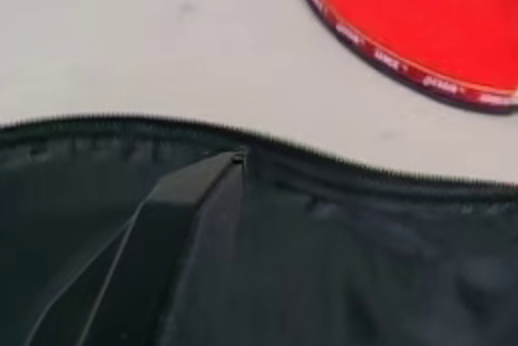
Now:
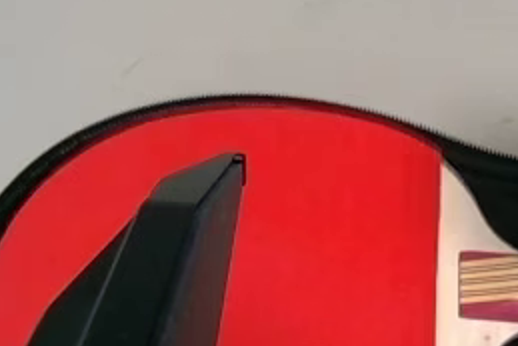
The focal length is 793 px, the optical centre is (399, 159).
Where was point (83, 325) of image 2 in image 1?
on the gripper
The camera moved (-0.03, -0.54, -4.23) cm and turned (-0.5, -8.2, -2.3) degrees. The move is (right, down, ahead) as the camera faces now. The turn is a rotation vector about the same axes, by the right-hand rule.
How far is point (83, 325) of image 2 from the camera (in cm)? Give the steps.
In image 1: it moves with the camera, so can't triangulate
Estimated depth ≈ 8.3 cm
